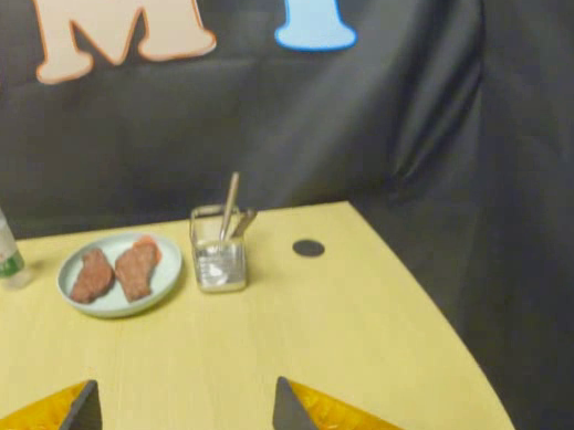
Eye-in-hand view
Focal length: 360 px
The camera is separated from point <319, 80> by 73 centimeters.
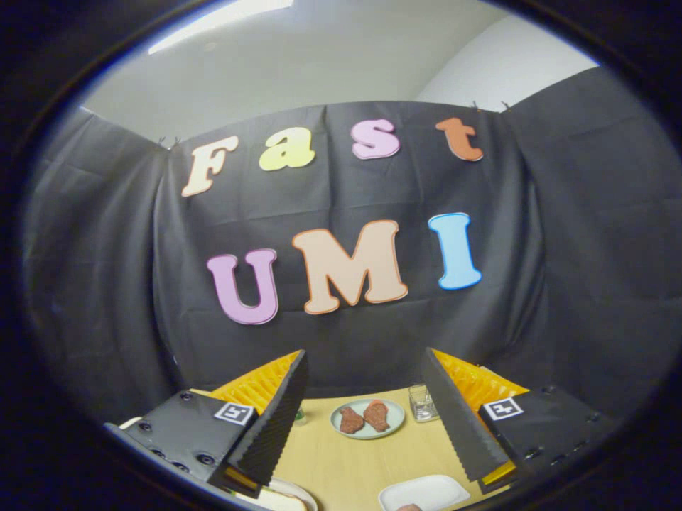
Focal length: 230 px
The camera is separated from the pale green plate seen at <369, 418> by 48 centimeters.
